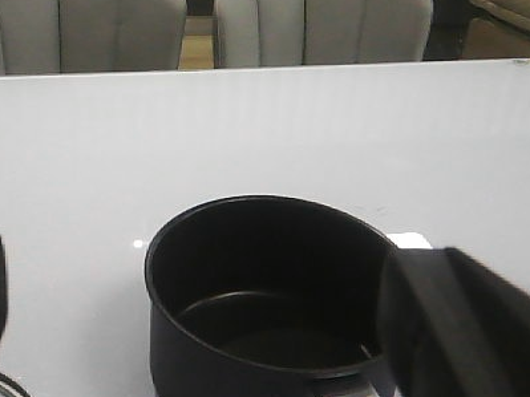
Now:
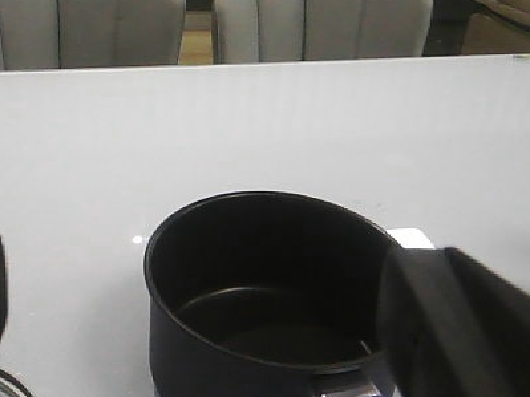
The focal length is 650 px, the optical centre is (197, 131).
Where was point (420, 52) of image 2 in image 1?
[421, 56]
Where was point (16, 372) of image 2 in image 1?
[16, 376]
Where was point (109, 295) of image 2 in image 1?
[110, 299]
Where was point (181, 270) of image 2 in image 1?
[181, 274]
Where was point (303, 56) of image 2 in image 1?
[304, 60]
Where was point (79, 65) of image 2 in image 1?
[79, 70]
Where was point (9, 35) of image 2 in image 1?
[11, 39]
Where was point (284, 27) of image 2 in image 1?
[285, 31]
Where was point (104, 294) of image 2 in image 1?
[104, 298]
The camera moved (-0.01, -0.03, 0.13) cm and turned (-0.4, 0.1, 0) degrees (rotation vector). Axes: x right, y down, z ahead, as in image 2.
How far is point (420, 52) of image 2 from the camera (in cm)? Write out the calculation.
Match in image 1: (421, 56)
Lens distortion: small
Without the rotation = (421, 56) rotated by (0.4, -0.1, 0) degrees = (420, 51)
Parallax in y = 51 - 52 = -1 px, too small to triangulate
Depth ≈ 137.2 cm
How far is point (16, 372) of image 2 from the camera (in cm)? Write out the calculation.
Match in image 1: (16, 376)
Lens distortion: small
Without the rotation = (16, 376) rotated by (0.4, -0.1, 0) degrees = (15, 371)
Parallax in x = 15 - 16 = -1 px, too small to triangulate
Depth ≈ 42.6 cm
